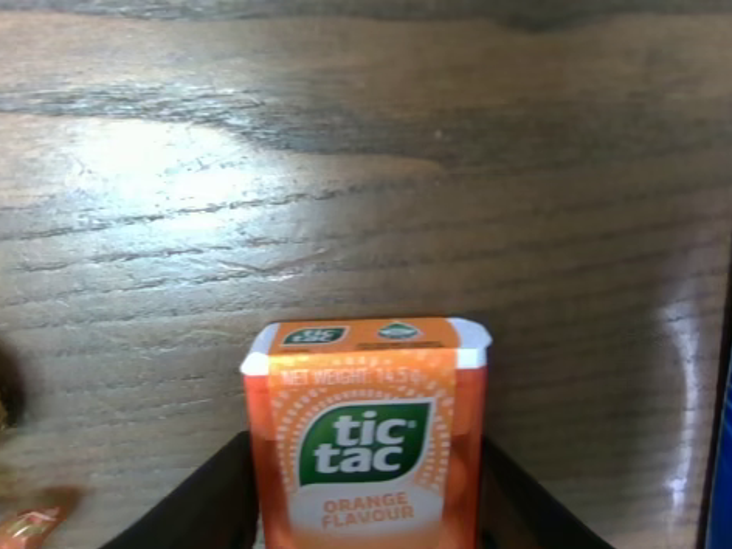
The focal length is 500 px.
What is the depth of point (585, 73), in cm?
8.1
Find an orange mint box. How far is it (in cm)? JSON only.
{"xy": [366, 386], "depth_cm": 7.5}
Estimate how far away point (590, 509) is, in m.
0.102
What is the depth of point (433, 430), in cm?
7.6
